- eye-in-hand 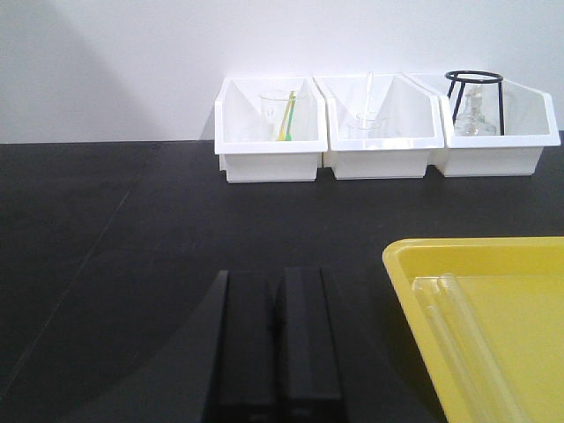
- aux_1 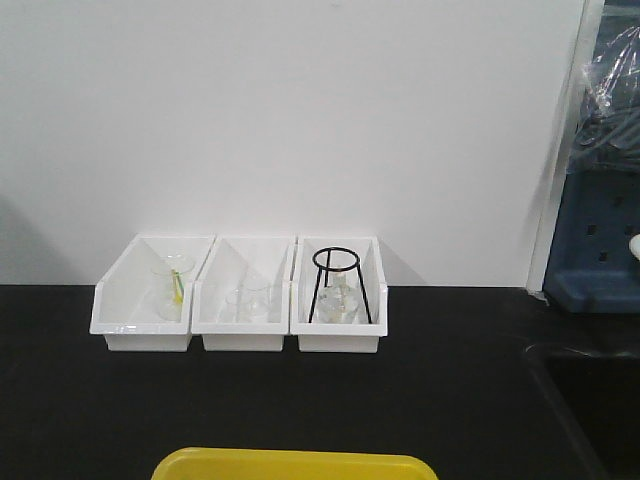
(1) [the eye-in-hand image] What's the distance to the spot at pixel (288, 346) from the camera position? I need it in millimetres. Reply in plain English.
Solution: The camera is 83 millimeters from the spot at pixel (288, 346).
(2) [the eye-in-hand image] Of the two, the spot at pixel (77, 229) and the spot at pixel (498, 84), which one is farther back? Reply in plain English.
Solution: The spot at pixel (498, 84) is further away.
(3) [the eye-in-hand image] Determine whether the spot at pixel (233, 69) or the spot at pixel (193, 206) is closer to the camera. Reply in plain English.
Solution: It looks like the spot at pixel (193, 206) is nearer.
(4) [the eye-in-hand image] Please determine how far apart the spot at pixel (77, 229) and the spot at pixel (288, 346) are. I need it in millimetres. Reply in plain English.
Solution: 498 millimeters or so.
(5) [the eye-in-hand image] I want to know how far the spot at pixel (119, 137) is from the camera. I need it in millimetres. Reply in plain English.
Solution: The spot at pixel (119, 137) sits about 820 millimeters away.
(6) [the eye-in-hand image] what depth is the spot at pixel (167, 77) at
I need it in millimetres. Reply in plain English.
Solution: 775 millimeters.
